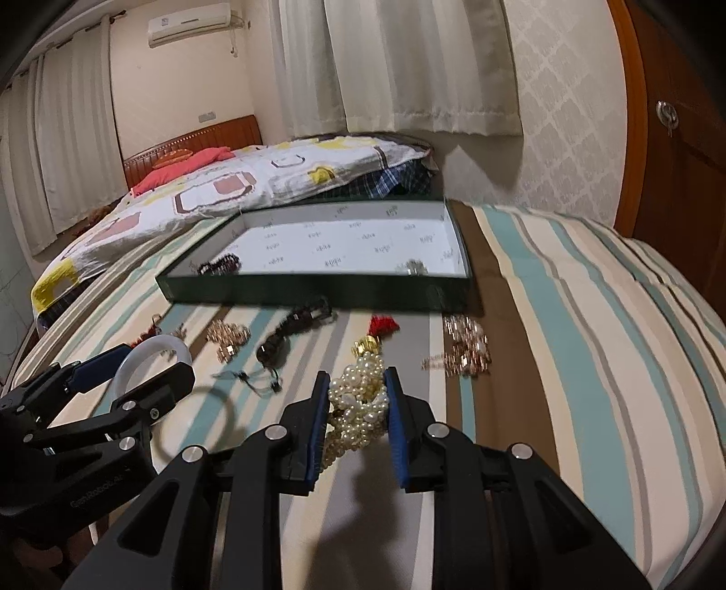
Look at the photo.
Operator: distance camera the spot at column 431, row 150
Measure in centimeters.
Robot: 91.2 cm
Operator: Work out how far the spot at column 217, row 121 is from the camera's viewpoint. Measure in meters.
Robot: 2.028 m
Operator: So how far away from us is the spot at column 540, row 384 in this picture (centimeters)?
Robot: 14.9 cm
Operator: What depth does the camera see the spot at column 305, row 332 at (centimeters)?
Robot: 21.8 cm
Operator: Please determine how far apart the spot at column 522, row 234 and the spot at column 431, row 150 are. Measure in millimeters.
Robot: 786 mm
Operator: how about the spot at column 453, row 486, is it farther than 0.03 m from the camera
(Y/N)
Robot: Y
